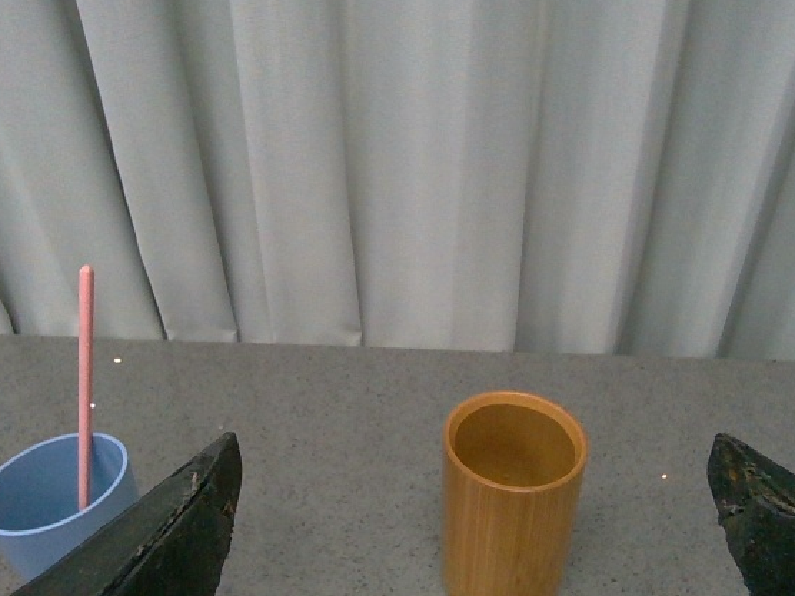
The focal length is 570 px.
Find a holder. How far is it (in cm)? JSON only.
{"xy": [515, 529], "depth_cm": 31.3}
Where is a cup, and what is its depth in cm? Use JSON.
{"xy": [49, 503], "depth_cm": 35.5}
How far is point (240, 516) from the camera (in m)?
0.43
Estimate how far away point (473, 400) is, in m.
0.35
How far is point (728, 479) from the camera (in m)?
0.09
